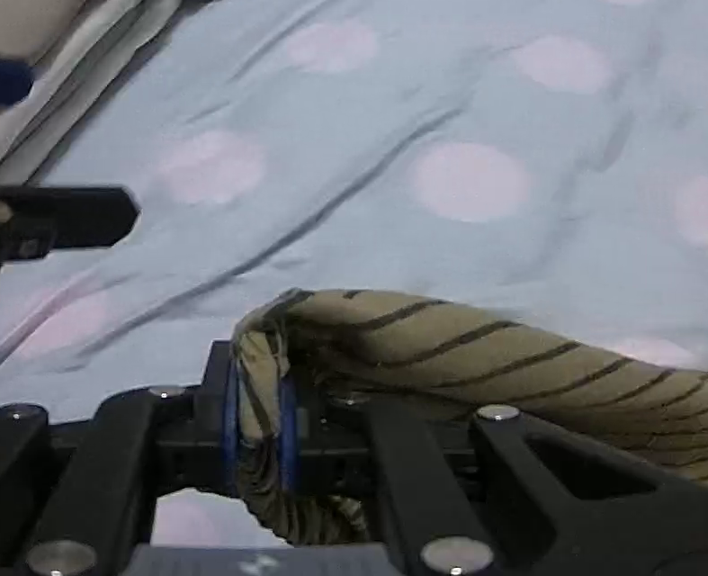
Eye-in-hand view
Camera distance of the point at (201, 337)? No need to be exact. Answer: Close to 38 cm.
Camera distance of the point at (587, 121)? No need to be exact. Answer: Close to 46 cm.
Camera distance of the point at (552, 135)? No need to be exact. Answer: Close to 45 cm.
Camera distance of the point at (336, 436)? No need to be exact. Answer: Close to 10 cm.
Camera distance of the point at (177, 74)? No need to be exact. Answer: Close to 49 cm.
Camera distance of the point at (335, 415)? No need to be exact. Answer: Close to 10 cm.
